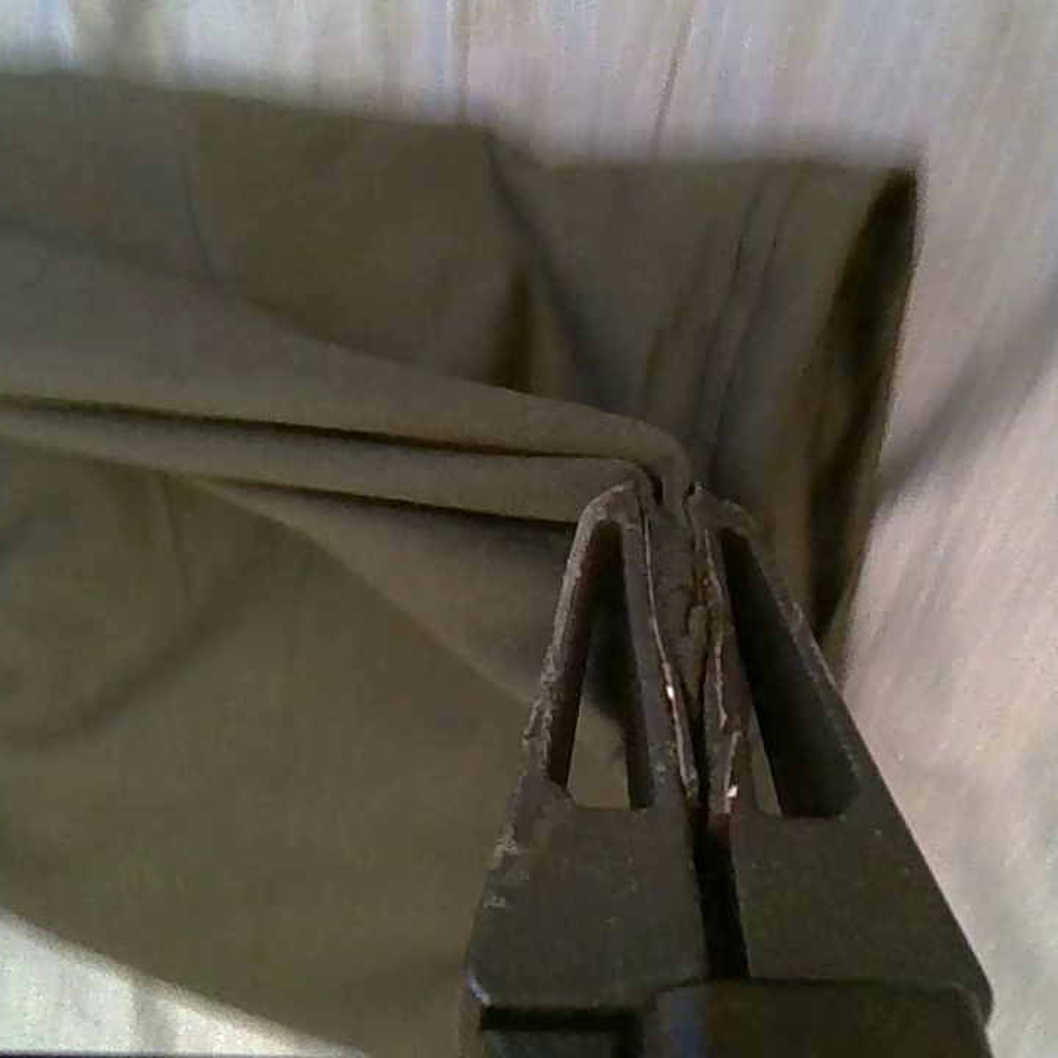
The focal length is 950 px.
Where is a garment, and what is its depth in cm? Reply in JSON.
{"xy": [155, 384], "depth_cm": 18.7}
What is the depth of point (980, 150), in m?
0.170
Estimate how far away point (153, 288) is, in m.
0.197
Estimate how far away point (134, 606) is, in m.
0.211
